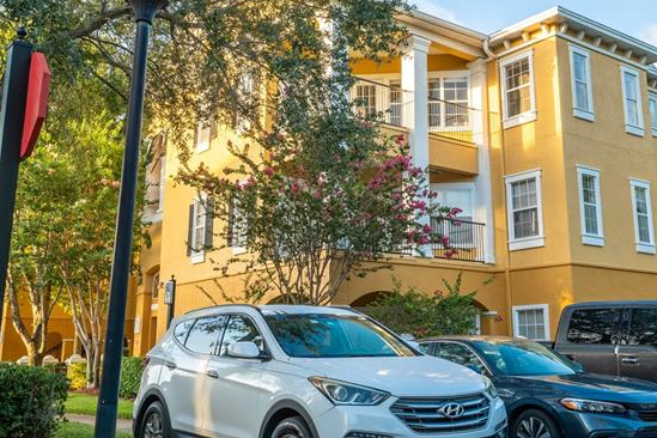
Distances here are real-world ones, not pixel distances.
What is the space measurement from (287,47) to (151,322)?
16235mm

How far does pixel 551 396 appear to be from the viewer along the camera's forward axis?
8.89m

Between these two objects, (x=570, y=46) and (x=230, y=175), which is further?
(x=570, y=46)

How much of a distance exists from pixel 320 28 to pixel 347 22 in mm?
1362

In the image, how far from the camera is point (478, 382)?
7337 mm

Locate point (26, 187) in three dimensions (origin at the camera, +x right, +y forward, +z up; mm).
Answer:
(-8606, 23320, 943)

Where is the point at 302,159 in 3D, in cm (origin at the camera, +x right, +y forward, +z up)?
(-45, 1376, 103)

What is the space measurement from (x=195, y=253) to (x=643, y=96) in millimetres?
14323

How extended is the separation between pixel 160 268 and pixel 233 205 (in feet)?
31.9

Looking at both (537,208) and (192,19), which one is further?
(537,208)

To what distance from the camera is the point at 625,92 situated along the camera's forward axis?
77.4ft

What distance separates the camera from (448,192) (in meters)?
22.4

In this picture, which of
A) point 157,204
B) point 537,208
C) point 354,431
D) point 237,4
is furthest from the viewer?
point 157,204

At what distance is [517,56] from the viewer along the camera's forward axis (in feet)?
73.1

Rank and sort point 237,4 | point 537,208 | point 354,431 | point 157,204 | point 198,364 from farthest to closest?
point 157,204 > point 537,208 > point 237,4 > point 198,364 > point 354,431

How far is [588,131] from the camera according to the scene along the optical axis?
21912 millimetres

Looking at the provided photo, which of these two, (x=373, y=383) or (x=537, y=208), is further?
(x=537, y=208)

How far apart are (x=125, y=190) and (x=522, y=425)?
217 inches

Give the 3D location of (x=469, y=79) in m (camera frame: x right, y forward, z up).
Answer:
(4.23, 23.42, 4.17)

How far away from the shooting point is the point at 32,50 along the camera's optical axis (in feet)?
17.9

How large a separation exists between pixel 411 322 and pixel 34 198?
40.7ft

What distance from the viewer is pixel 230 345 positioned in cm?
810

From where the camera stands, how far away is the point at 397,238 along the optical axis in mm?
15276
